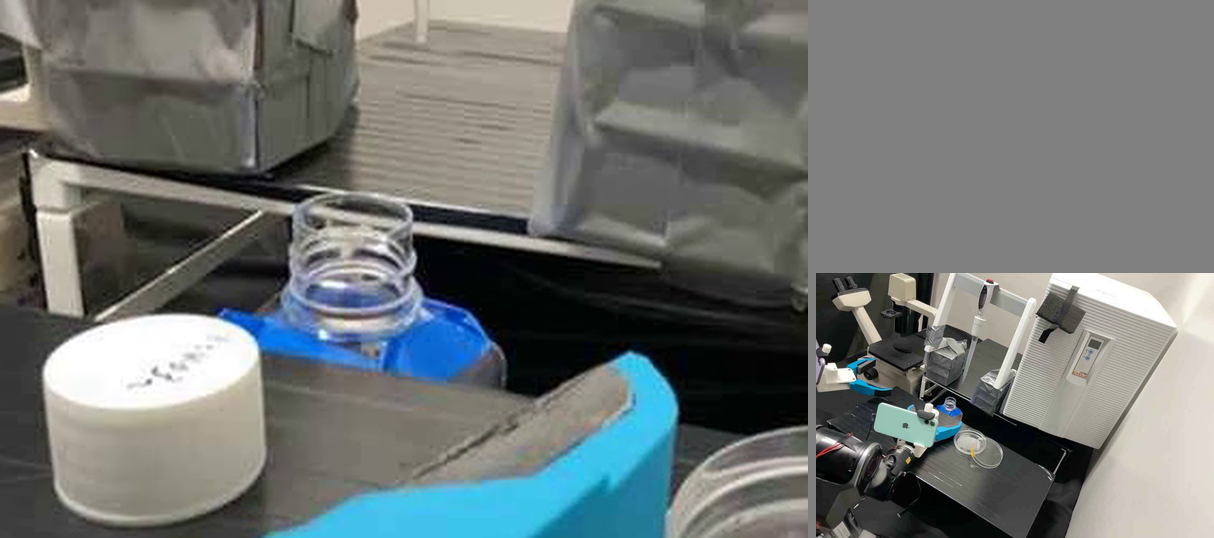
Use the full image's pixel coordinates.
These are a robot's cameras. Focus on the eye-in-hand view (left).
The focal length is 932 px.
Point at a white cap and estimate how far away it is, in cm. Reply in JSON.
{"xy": [154, 418], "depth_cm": 15.9}
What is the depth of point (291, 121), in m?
0.37
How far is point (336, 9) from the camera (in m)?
0.39
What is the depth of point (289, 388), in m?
0.21
